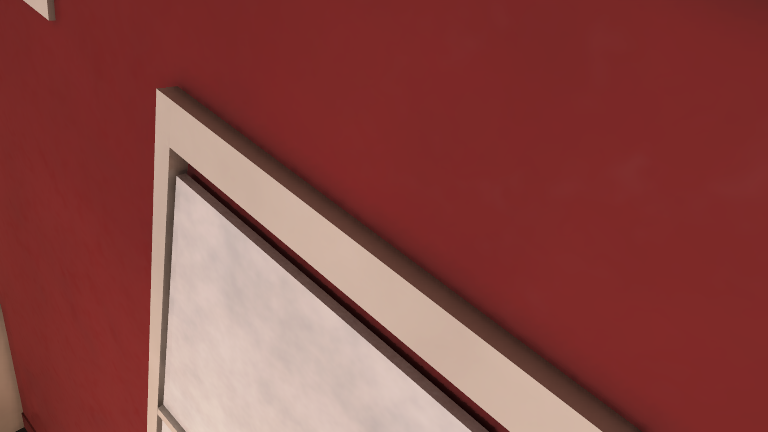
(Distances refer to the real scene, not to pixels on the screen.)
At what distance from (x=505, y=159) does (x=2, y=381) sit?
2.648 m

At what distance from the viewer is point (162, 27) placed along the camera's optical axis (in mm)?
760

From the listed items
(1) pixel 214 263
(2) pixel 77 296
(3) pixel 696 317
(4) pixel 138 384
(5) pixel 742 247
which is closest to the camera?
(5) pixel 742 247

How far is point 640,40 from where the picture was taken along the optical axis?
0.383 m

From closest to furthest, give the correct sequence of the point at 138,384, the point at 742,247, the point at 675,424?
the point at 742,247, the point at 675,424, the point at 138,384

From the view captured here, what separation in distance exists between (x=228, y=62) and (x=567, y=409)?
0.594 m

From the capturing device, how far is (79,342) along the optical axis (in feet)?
4.971

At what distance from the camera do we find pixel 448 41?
480 millimetres

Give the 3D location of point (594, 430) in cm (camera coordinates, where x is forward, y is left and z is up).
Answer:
(47.1, -19.8, -20.2)

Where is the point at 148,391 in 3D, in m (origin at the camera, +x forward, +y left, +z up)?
(1.176, 0.552, -0.412)

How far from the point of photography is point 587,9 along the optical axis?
39.9 centimetres

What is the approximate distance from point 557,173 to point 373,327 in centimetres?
33.5

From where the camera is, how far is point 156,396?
3.786ft

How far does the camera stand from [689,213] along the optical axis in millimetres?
399

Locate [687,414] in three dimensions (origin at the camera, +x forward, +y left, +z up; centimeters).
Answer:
(44.9, -27.1, -17.7)

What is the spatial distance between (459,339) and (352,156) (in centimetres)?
24.4

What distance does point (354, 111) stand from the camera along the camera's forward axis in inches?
22.78

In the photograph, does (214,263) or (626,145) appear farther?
(214,263)

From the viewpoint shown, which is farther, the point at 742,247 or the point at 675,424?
the point at 675,424

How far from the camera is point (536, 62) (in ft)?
1.430

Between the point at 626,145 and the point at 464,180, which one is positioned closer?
the point at 626,145

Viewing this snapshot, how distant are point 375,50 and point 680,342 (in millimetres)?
403

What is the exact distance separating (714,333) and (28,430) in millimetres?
3017
